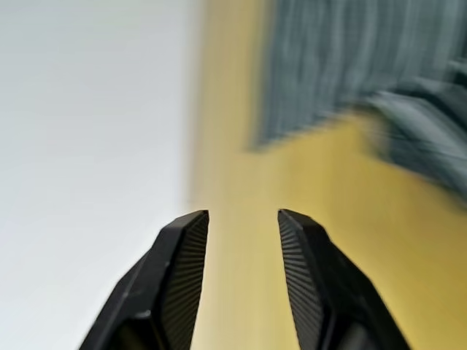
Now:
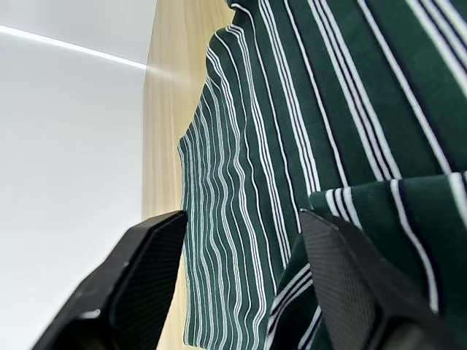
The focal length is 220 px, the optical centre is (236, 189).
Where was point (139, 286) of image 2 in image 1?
on the gripper
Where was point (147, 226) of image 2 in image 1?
on the gripper
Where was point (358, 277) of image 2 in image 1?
on the gripper
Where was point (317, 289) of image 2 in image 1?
on the gripper
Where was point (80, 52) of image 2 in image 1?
out of view
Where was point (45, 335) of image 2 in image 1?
on the gripper
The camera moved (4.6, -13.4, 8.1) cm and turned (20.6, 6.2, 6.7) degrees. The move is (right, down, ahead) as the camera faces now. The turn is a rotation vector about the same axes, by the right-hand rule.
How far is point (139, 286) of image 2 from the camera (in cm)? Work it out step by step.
Same point in image 1: it moves with the camera, so can't triangulate
Estimated depth ≈ 6.1 cm
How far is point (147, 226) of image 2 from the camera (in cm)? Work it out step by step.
Same point in image 1: it moves with the camera, so can't triangulate
Estimated depth ≈ 7.4 cm
